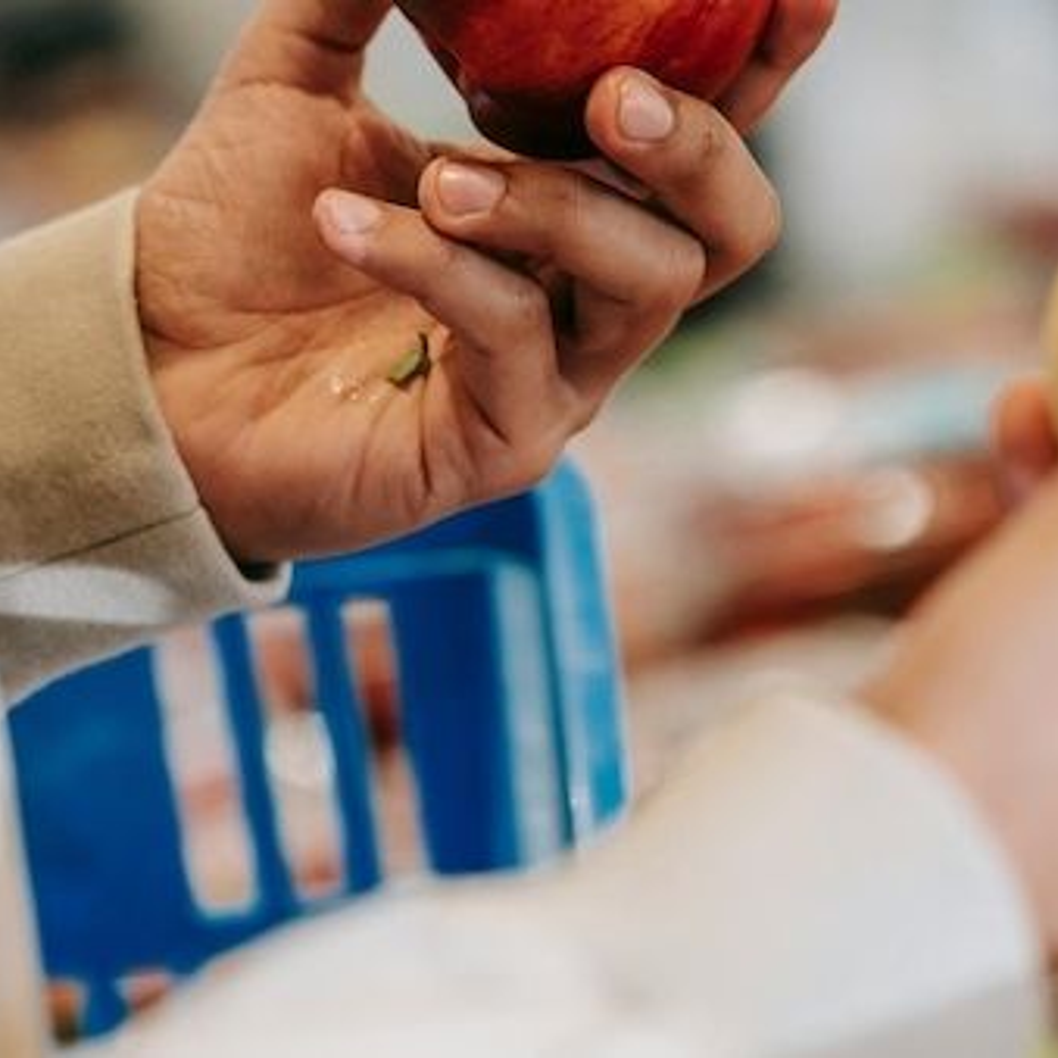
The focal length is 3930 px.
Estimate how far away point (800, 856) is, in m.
0.684
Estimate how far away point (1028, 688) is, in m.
0.689
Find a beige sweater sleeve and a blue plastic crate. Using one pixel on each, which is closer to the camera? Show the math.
Beige sweater sleeve: at (67, 450), depth ≈ 92.9 cm
Blue plastic crate: at (457, 738), depth ≈ 114.2 cm
Depths: 92.9 < 114.2
Closer: beige sweater sleeve
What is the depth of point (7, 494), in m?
0.938
